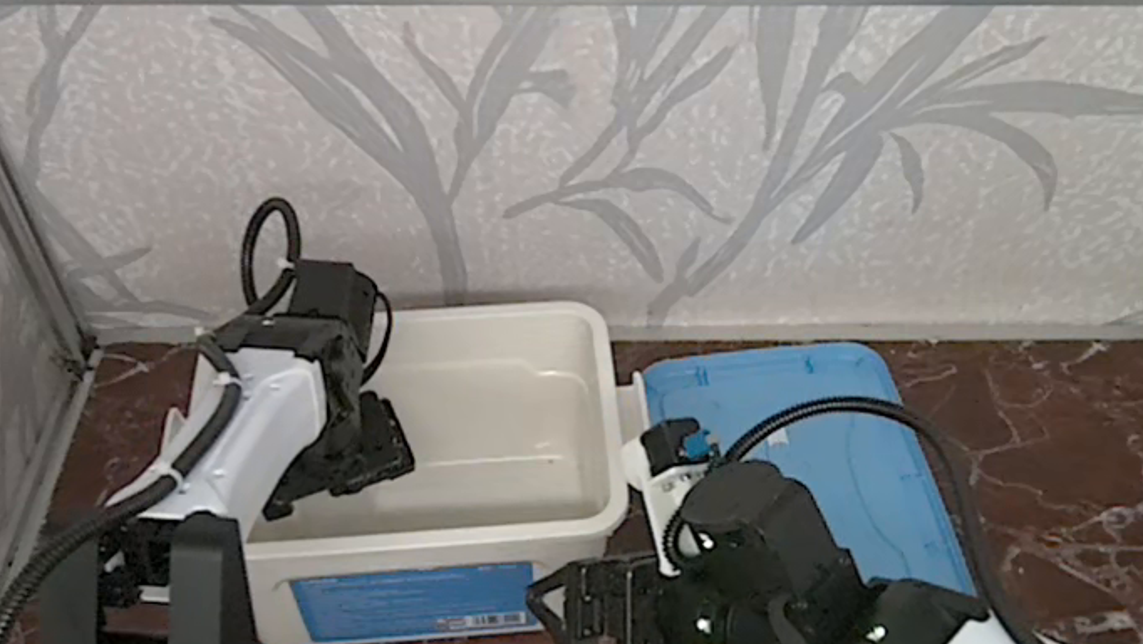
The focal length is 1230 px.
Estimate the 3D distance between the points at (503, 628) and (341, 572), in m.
0.152
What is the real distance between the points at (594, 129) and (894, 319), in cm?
39.0
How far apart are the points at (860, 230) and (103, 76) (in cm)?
69.9
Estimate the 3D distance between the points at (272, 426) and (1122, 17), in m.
0.780
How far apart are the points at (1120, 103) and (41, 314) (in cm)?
101.7
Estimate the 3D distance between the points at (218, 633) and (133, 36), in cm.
64.2
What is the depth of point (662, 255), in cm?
121.5
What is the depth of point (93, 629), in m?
0.596
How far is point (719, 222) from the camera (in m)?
1.184
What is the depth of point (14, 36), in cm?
101.7
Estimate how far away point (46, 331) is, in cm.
122.8
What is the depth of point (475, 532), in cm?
88.5
